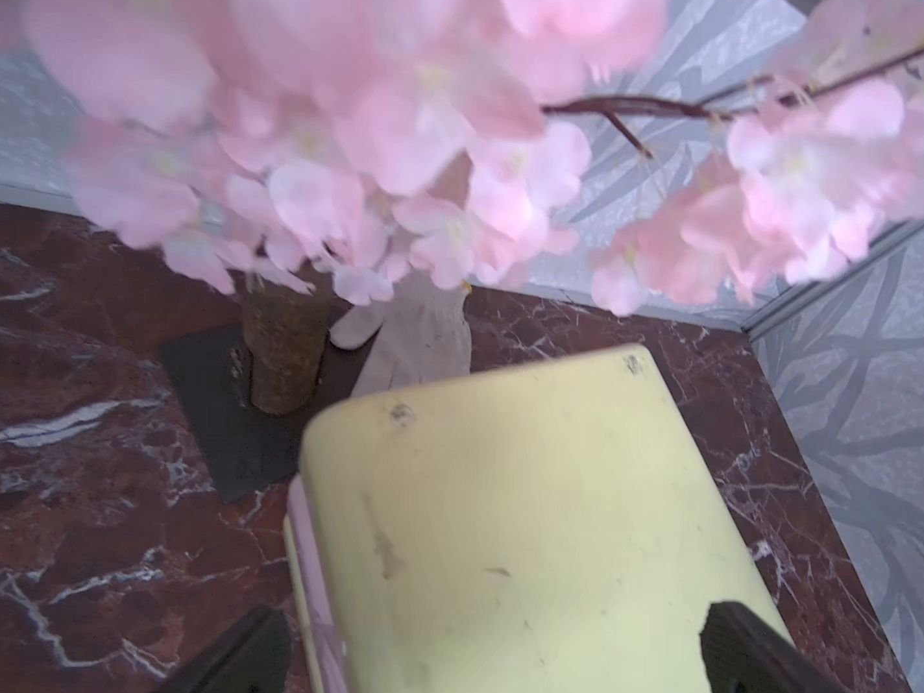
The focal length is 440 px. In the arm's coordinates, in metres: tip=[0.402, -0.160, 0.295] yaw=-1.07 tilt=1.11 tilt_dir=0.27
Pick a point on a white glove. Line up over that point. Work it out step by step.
White glove: at (421, 352)
Spot straight below the gripper: (418, 645)
Offset right in the image ≈ 0.040 m
Offset up in the image ≈ 0.267 m
Image right, in the arm's axes = (cos(yaw), sin(yaw)) = (cos(-1.07), sin(-1.07)) = (0.480, -0.877)
Image up, in the arm's axes = (-sin(yaw), cos(yaw)) = (0.877, 0.480)
Move = offset right × image right + offset up × image up = 0.040 × (0.480, -0.877) + 0.267 × (0.877, 0.480) = (0.253, 0.093) m
New position = tip + move = (0.402, -0.160) + (0.253, 0.093) = (0.655, -0.067) m
Length of the move = √(0.253² + 0.093²) = 0.270 m
Lined up before moving (within 0.02 m)? 0.270 ≥ 0.02, so no
